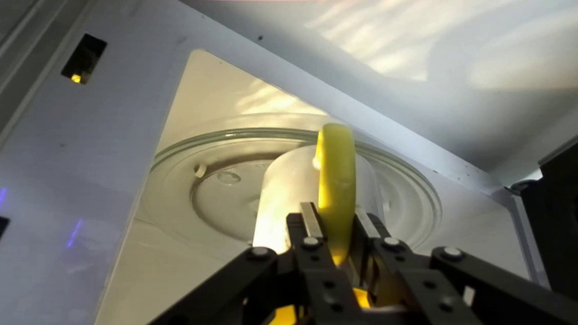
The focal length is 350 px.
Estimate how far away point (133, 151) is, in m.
0.146
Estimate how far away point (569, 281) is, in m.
0.243
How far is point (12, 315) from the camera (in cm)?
10.4
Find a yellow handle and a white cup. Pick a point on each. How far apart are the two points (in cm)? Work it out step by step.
Yellow handle: at (337, 174), depth ≈ 15.6 cm
White cup: at (282, 194), depth ≈ 19.6 cm
Difference in the image plane ≈ 2.5 cm
Depth difference = 19.6 - 15.6 = 4.0 cm
Straight-line distance = √(difference in the image plane² + depth difference²) = √(2.5² + 4.0²) = 4.7 cm
